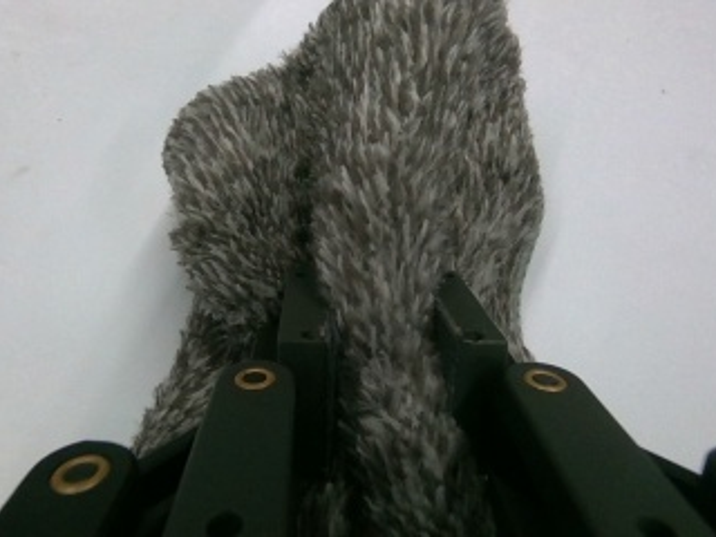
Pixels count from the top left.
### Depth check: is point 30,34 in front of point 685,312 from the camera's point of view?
no

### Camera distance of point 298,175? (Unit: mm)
95 millimeters

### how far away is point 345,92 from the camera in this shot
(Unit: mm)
86 millimeters

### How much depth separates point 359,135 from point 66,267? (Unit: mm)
54 millimeters

